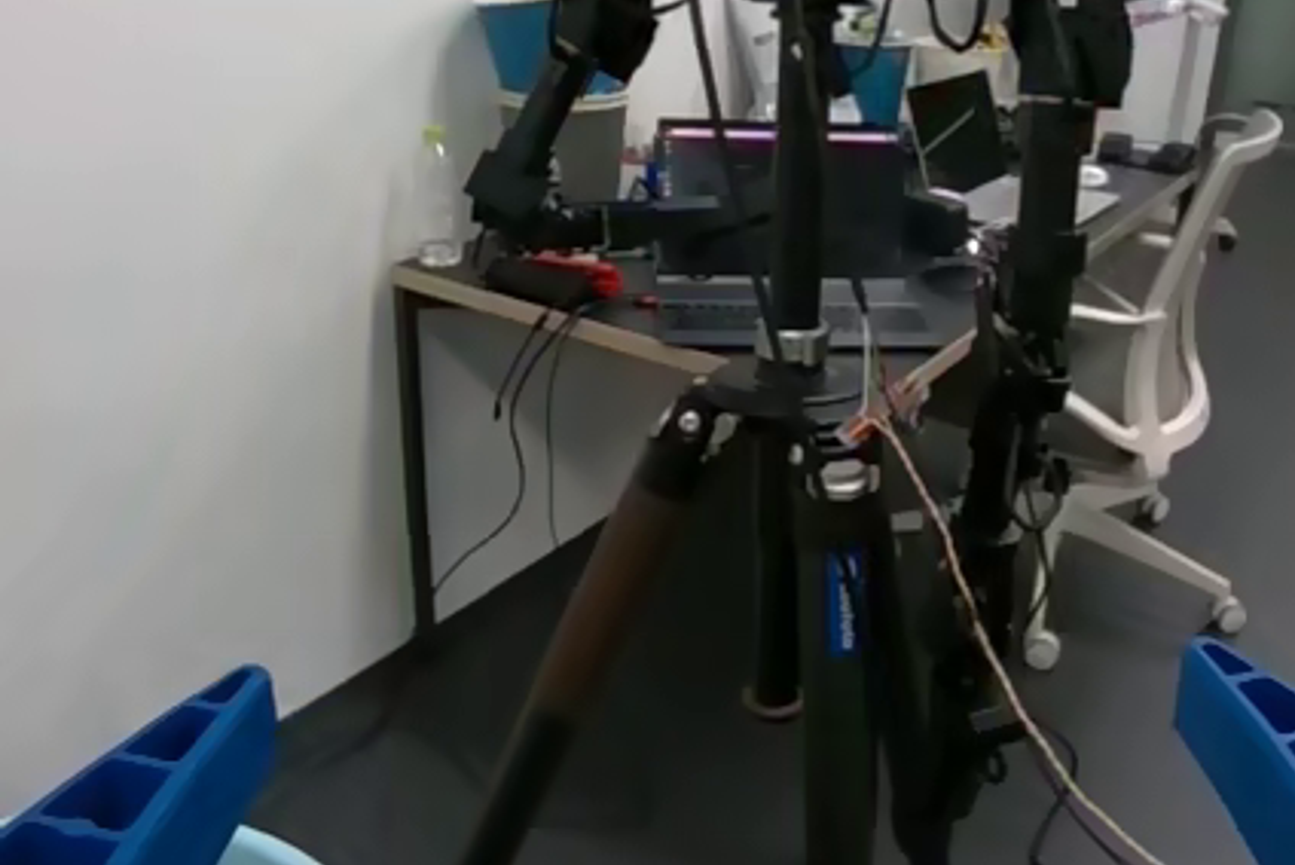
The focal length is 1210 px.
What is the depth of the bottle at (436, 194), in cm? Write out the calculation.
Physical size ≈ 20.8 cm
Endpoints: (436, 126), (436, 267)
Size in pixels = 267 - 126 = 141 px
Distance from the camera = focal length * physical size / size in pixels = 1210 * 20.8 / 141 = 178.5 cm
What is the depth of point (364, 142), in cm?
168.7
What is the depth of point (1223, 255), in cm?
456.7
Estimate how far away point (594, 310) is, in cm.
161.4
